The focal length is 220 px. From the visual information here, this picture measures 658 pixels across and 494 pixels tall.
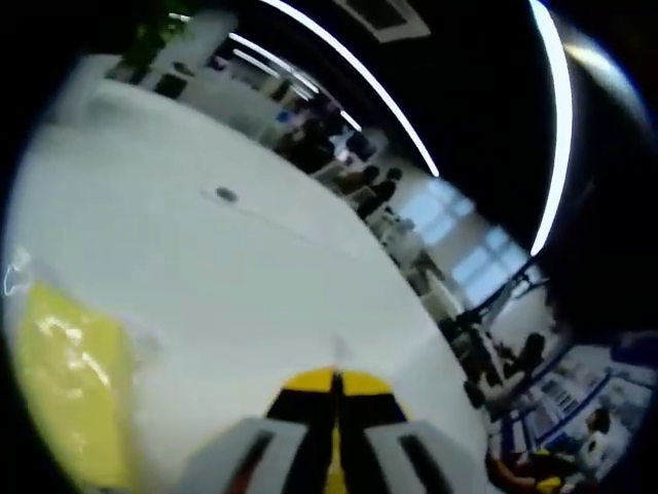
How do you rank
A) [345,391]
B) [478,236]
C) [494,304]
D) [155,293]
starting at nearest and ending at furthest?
[345,391] → [155,293] → [494,304] → [478,236]

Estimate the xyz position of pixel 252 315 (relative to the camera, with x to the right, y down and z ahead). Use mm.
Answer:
(-76, 41, 179)

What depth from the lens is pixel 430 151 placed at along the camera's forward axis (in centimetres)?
390.5

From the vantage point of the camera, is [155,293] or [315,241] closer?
[155,293]

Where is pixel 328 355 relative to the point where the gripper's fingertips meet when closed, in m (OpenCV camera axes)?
(-0.007, 0.040, 0.089)

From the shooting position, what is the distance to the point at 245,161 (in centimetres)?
44.1

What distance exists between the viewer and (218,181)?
0.942 feet

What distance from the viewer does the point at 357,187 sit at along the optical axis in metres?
2.58

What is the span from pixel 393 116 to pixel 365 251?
4.79 meters

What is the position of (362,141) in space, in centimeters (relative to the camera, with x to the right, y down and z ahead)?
(37.5, -193.2, 284.6)

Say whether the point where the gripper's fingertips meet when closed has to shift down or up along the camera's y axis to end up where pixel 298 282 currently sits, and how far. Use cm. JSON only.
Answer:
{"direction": "up", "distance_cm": 3.3}

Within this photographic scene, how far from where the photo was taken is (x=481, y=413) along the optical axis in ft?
1.36

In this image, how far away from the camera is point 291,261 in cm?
29.0

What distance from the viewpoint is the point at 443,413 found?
283 millimetres

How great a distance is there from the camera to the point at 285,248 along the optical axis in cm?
30.3

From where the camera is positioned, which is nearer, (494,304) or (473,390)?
(473,390)

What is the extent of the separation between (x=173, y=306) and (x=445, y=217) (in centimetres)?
470.8

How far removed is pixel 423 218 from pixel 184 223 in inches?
184.21

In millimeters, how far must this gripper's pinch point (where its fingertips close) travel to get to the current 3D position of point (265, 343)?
74

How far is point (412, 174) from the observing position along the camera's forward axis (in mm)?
4622

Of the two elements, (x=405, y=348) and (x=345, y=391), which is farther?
(x=405, y=348)

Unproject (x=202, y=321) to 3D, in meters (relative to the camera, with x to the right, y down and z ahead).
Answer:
(-0.102, 0.039, 0.135)

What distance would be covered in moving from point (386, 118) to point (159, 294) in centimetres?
547.5

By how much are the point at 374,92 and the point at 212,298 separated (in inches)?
199.01

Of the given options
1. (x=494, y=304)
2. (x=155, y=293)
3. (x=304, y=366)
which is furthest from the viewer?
(x=494, y=304)

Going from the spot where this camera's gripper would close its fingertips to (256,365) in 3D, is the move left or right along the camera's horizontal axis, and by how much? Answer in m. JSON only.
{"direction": "left", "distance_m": 0.060}

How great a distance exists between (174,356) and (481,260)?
4.41m
